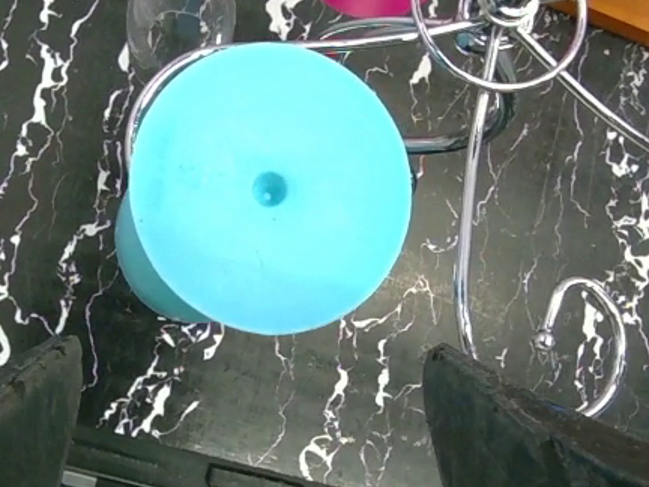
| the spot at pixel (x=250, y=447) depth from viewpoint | 0.487 metres. |
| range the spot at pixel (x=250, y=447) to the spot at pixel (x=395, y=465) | 0.116 metres. |
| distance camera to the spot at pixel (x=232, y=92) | 0.168 metres. |
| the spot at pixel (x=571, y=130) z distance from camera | 0.582 metres. |
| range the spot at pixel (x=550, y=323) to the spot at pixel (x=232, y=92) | 0.445 metres. |
